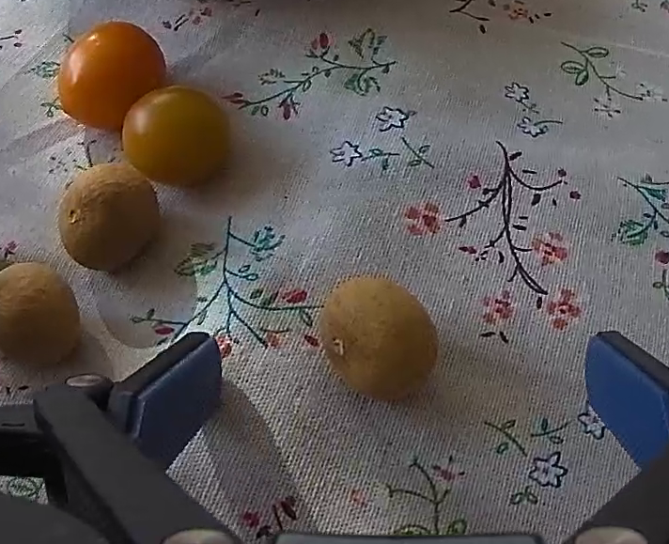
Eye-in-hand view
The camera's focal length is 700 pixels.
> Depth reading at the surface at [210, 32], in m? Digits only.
0.218
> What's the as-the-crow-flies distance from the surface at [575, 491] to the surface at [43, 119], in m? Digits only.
0.183
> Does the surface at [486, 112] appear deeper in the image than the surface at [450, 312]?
yes
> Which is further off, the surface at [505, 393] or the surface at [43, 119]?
surface at [43, 119]
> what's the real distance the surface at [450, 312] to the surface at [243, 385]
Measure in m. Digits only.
0.053
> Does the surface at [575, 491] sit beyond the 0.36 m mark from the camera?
no
